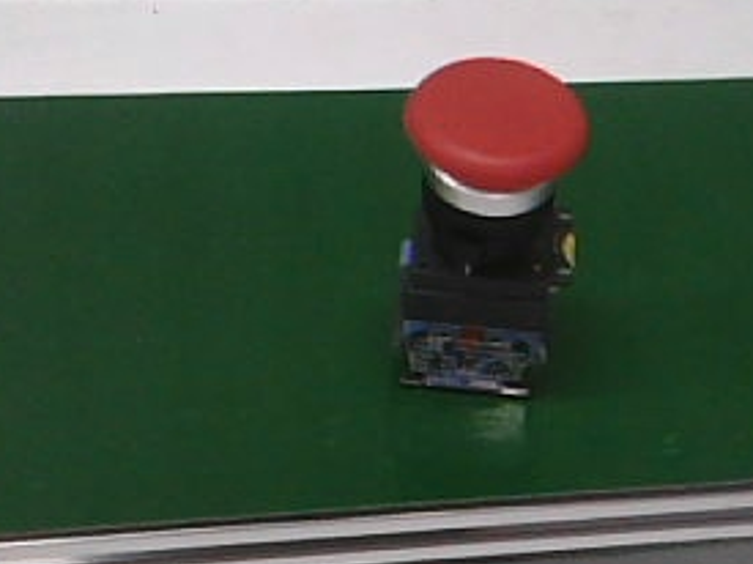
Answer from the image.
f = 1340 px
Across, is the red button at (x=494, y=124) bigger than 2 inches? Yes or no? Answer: No.
